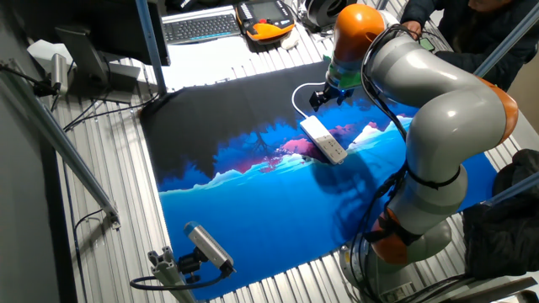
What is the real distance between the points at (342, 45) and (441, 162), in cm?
43.1
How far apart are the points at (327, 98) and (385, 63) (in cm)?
40.3
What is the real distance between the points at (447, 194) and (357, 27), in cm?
45.0
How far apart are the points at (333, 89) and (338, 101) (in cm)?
14.9
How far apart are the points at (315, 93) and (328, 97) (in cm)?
5.0
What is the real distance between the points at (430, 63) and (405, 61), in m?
0.052
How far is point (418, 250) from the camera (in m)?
0.944
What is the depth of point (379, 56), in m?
0.883
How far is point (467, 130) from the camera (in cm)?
69.8
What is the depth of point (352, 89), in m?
1.271
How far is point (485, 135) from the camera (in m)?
0.708
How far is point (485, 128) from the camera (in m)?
0.704
